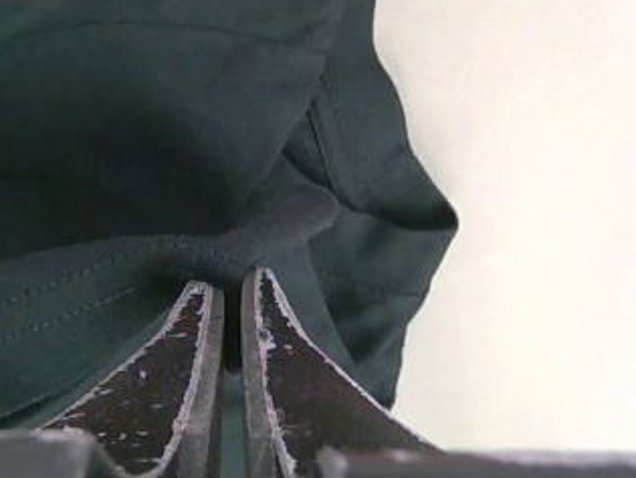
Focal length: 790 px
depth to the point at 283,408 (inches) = 3.4
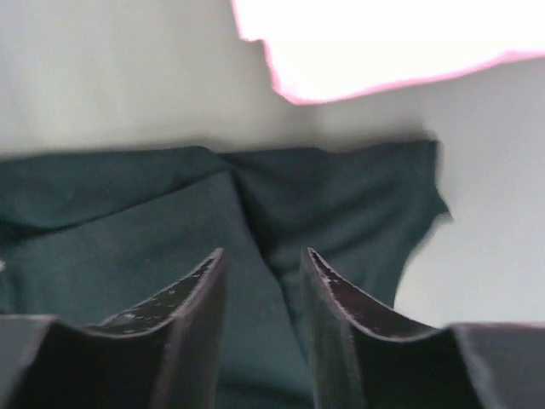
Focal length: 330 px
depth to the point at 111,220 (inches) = 8.0
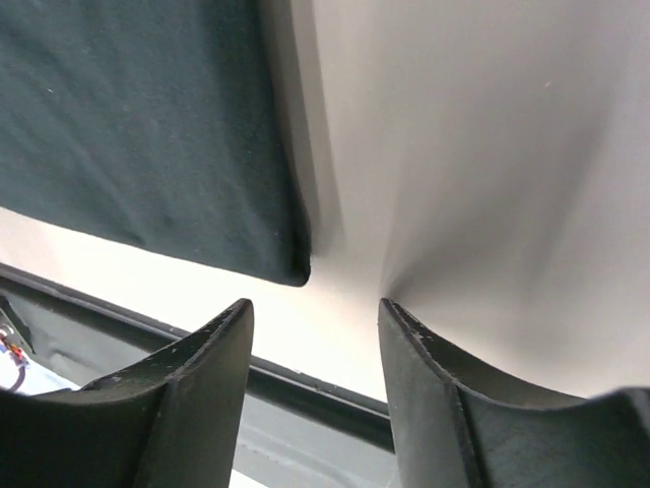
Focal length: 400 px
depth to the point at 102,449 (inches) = 1.9
